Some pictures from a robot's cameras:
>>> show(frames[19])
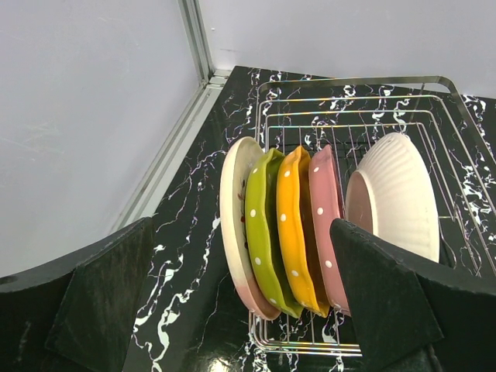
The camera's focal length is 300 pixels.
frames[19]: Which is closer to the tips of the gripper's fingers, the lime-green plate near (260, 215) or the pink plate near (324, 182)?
The lime-green plate.
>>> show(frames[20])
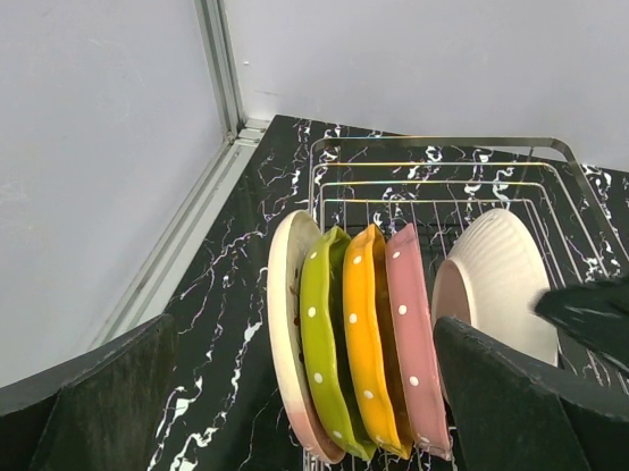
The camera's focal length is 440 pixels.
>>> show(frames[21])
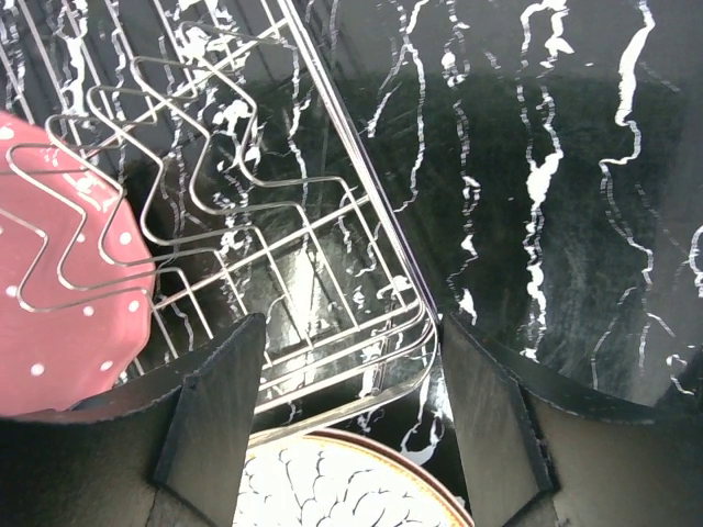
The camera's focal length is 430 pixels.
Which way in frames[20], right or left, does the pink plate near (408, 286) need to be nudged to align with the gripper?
Left.
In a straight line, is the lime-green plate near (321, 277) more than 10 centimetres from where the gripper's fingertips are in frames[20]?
Yes.
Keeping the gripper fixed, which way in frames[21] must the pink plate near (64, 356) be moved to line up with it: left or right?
Right.
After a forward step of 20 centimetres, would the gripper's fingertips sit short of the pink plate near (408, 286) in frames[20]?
No.
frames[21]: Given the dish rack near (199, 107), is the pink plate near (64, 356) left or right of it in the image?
Left.
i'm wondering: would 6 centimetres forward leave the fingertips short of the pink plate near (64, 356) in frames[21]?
No.
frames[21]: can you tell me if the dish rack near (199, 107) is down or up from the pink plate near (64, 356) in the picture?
Up.
